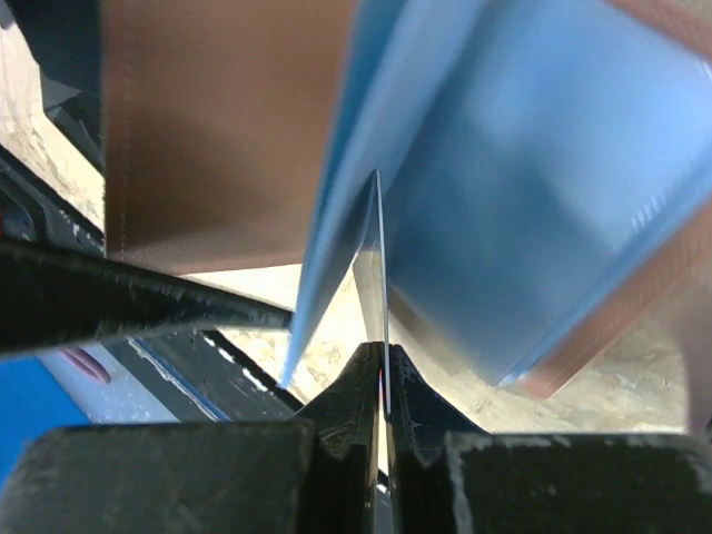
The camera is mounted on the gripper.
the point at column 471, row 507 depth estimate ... 3 cm
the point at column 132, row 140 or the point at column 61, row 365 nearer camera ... the point at column 132, row 140
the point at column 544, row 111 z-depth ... 11 cm
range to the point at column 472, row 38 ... 11 cm
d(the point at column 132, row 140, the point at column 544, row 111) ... 9 cm
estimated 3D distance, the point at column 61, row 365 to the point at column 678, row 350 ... 54 cm
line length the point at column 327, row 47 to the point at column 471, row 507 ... 9 cm
